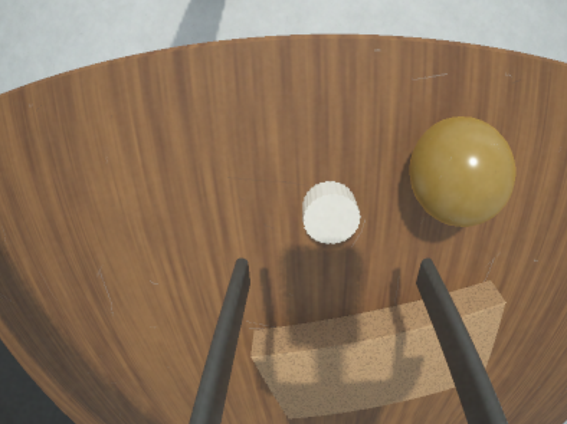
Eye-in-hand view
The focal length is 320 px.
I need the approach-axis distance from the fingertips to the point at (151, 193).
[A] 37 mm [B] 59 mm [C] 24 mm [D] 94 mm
[A] 37 mm
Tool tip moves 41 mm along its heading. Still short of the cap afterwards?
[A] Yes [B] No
[B] No
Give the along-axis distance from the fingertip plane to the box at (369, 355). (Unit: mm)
19 mm
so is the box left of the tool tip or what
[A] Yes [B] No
[B] No
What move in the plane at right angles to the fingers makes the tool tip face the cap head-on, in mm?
1 mm left / 11 mm up
